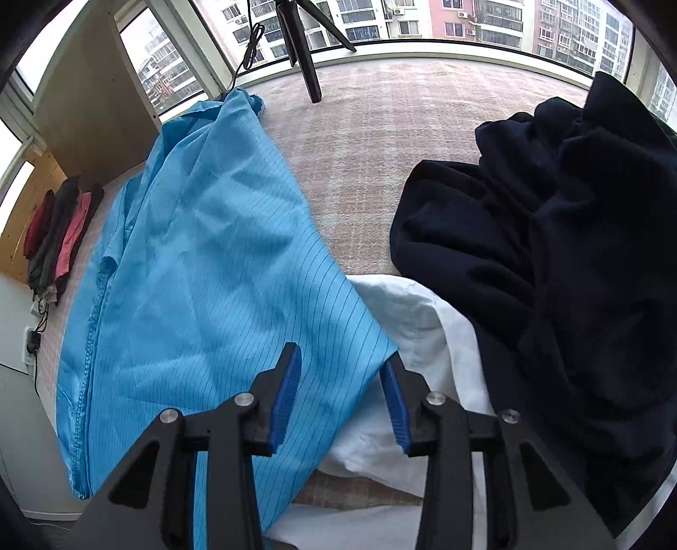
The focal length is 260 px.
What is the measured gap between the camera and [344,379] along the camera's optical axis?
11.3 centimetres

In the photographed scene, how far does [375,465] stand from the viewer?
3.91 inches

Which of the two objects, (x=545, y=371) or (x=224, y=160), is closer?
(x=545, y=371)

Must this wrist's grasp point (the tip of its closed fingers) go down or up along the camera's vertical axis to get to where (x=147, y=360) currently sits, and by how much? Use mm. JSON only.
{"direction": "down", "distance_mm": 32}

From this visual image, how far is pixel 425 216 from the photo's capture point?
14.5 centimetres

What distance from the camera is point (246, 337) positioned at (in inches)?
6.17

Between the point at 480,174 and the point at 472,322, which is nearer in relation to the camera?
the point at 472,322

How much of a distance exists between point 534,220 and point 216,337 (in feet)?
0.629

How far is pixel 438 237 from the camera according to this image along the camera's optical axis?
5.21 inches

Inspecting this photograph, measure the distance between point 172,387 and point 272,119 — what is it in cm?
32.4

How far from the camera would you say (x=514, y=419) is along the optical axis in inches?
2.36

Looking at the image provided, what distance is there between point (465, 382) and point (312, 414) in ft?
0.246

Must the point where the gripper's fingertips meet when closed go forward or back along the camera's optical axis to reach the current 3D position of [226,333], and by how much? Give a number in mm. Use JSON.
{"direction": "forward", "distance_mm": 34}

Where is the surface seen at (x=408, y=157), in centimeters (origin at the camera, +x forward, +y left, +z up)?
(20.3, -6.1, 10.8)

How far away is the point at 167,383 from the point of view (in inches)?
6.16

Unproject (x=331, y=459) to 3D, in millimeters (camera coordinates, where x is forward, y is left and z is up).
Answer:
(110, 4, -90)

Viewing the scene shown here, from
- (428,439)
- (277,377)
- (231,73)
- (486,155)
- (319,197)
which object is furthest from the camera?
(231,73)

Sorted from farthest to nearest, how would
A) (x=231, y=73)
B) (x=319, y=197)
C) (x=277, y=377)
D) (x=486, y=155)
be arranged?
(x=231, y=73) > (x=319, y=197) > (x=486, y=155) > (x=277, y=377)

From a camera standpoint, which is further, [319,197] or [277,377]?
[319,197]

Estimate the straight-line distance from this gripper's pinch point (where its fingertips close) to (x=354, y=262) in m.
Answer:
0.070

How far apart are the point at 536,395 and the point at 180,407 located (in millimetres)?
214

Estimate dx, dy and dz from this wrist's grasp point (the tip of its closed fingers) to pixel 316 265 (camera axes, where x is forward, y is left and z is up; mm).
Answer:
(13, 13, 45)

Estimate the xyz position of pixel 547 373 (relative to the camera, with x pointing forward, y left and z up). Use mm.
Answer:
(66, -74, -33)

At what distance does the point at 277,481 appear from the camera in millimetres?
106

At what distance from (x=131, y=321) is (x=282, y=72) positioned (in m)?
0.451

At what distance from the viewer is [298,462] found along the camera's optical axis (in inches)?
4.34
